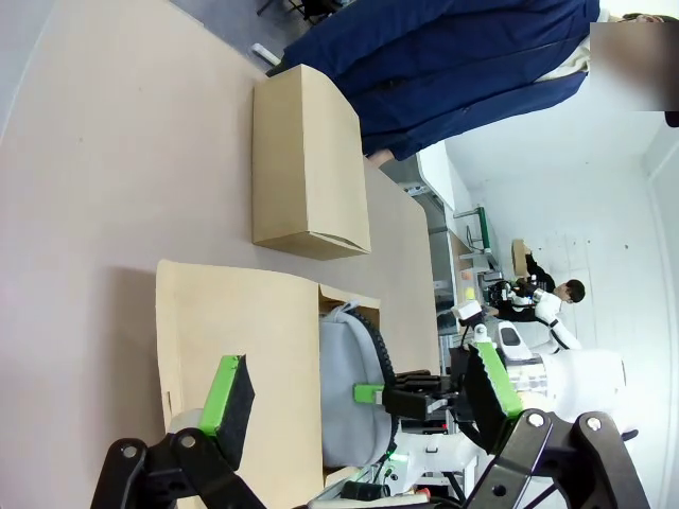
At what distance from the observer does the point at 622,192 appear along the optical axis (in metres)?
2.888

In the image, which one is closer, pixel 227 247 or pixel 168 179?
pixel 168 179

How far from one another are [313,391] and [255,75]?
44.8cm

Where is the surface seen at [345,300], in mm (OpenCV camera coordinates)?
(8, 53, 498)

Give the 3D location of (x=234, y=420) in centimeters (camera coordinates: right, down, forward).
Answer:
(-3.3, 5.1, 11.1)

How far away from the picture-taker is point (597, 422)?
81 millimetres

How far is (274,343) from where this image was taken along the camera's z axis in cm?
36.3

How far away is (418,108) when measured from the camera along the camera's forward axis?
78.6cm

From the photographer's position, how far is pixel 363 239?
1.835ft

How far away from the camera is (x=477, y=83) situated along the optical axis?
709 millimetres

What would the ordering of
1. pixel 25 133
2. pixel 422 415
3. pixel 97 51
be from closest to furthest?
pixel 25 133 < pixel 97 51 < pixel 422 415

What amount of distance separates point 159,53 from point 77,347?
1.074 feet

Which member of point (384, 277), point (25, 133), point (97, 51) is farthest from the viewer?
point (384, 277)

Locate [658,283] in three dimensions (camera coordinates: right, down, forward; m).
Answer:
(2.885, 0.213, 2.620)

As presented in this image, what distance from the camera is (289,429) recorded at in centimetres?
35.5

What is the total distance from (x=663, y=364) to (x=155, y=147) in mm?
3887

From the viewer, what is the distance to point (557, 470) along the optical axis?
83mm

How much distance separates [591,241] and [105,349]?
3.725 meters

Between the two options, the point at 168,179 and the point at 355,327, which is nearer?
the point at 168,179

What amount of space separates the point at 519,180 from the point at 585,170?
681mm

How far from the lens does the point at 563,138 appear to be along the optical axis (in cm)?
270.6

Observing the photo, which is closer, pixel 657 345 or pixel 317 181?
pixel 317 181

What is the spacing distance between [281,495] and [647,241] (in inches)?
148.66
